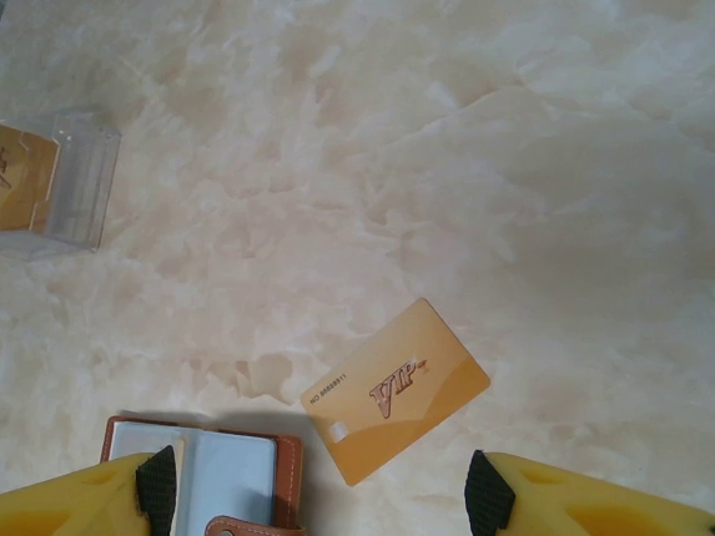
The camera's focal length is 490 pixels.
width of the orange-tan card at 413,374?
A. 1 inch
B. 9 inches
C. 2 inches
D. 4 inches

C

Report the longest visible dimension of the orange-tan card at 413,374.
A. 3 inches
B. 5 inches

A

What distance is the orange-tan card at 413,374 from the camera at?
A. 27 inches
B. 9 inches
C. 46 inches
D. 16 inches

B

